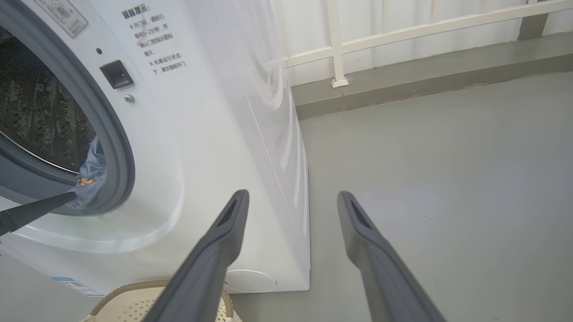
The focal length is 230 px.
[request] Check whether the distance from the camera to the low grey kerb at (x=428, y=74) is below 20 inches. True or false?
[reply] false
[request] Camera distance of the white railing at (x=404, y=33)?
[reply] Looking through the camera, the white railing at (x=404, y=33) is about 32.7 inches away.
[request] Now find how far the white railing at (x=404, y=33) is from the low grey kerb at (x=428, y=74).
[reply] A string stretched from the low grey kerb at (x=428, y=74) to the white railing at (x=404, y=33) would measure 7.4 inches.
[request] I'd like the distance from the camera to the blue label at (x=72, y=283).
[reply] The estimated depth of the blue label at (x=72, y=283) from the camera is 18.6 inches.
